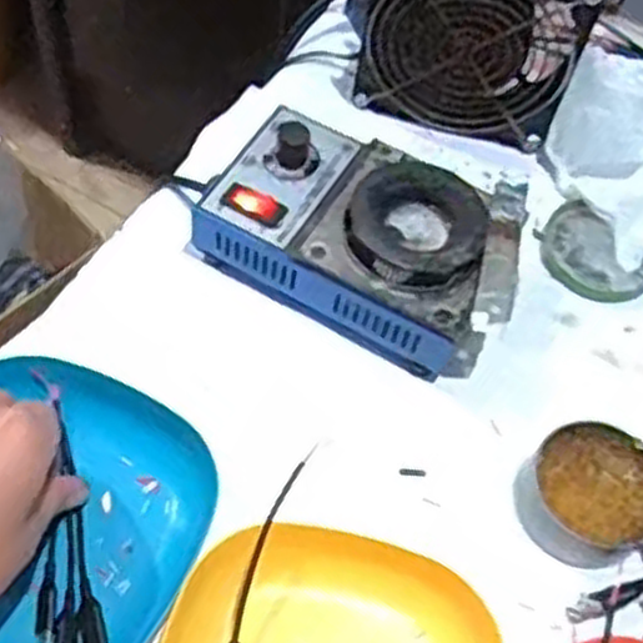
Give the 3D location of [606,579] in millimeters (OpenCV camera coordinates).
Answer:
(130, 119, 436)

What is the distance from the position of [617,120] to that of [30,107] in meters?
0.916

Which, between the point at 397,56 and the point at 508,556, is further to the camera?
the point at 397,56

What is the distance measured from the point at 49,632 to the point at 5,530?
7.0 cm

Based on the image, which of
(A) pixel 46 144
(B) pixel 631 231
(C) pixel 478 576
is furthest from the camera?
(A) pixel 46 144

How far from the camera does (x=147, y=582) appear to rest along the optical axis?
41.1cm

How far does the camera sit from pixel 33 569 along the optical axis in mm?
409

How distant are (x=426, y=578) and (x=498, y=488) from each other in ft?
0.262

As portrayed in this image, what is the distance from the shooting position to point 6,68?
1233mm

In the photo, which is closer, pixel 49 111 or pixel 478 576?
pixel 478 576

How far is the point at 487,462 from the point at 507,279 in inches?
3.60

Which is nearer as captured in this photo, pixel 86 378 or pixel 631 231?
pixel 86 378

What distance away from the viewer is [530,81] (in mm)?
552

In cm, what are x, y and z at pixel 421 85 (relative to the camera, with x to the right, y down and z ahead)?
(5.8, -13.7, 56.3)

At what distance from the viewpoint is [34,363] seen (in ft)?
1.453

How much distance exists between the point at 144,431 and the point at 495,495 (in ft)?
0.564

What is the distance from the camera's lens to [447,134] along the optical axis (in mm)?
585

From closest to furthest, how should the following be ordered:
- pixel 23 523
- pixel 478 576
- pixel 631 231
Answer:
pixel 23 523 < pixel 478 576 < pixel 631 231

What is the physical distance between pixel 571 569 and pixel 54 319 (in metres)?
0.287

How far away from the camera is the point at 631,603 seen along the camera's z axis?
43.4 centimetres

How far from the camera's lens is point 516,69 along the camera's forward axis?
1.800ft

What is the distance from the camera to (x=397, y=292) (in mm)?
467

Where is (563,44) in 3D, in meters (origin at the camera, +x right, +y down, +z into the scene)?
(0.133, -0.152, 0.536)
